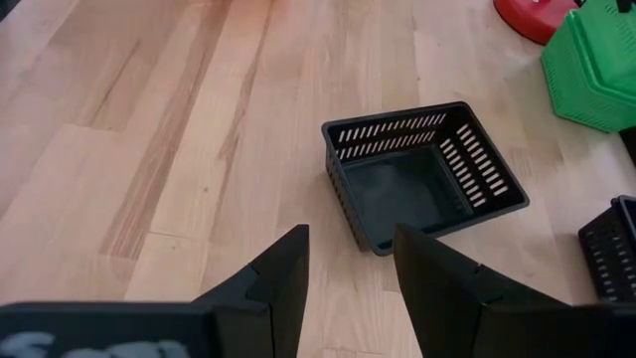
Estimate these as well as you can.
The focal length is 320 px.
What 3D move, in the hand's own frame, puts the fingertips on the green basket at column 590, row 103 in millimetres? Roughly is fine. -> right: 314 mm, up: 8 mm, forward: 295 mm
sideways offset the black basket at column 420, row 174 vs gripper
(in millimetres) Roughly is fine. -> right: 88 mm
Forward gap along the gripper's pointing direction between gripper tips and the black basket at column 420, row 174 in millimetres? Roughly is fine. -> 202 mm
